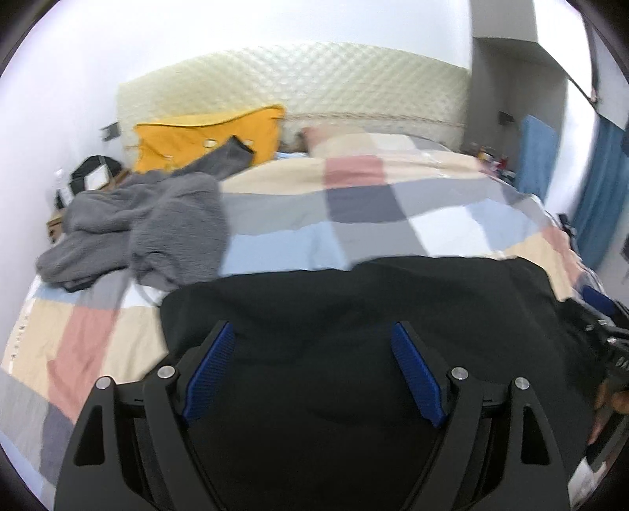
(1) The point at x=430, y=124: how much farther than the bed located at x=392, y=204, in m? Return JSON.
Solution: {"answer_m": 0.406}
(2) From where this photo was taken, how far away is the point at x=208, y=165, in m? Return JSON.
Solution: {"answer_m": 0.684}
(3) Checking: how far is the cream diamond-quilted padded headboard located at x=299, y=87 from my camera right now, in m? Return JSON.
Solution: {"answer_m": 0.819}
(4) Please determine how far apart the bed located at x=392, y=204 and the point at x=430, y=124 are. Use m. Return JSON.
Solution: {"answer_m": 0.773}
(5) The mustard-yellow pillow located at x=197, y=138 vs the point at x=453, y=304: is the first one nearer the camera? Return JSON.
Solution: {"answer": false}
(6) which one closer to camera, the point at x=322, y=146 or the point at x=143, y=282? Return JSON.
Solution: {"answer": "point at x=143, y=282"}
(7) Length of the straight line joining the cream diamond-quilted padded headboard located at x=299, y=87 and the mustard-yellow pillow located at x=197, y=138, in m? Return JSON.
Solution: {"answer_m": 0.464}
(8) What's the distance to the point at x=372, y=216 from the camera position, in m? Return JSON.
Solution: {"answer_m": 0.511}
